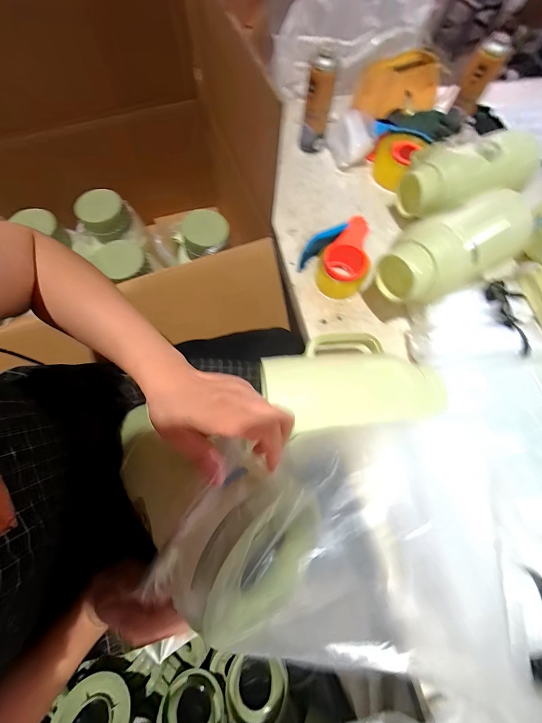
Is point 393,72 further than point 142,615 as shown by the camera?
Yes

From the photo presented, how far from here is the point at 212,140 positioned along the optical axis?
609 millimetres

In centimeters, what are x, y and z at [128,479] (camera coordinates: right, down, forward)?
(-16.2, 13.4, 31.4)

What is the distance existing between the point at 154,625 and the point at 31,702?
0.13m

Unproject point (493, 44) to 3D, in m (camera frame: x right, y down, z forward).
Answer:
(0.474, -0.674, 0.588)

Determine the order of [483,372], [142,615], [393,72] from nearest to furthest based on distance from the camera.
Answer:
[142,615] < [483,372] < [393,72]

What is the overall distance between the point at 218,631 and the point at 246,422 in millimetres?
154

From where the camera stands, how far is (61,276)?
0.29 metres

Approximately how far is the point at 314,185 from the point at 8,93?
2.585 ft

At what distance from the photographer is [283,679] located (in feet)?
2.01

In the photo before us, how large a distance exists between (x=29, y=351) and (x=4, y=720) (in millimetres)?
442

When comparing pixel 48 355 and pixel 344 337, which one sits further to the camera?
pixel 48 355

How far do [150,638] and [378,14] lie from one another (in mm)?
1400

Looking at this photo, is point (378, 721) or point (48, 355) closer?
point (378, 721)

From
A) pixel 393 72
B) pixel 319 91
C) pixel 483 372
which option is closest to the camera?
pixel 483 372

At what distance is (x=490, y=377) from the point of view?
480 millimetres

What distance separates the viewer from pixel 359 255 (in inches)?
21.29

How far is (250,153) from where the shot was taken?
24.01 inches

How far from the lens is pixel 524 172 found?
531 millimetres

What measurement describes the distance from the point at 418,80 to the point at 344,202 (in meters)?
0.36

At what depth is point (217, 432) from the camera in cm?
22.9

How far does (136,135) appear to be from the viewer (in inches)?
26.13

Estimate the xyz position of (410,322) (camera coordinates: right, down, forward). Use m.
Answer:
(0.267, -0.074, 0.532)
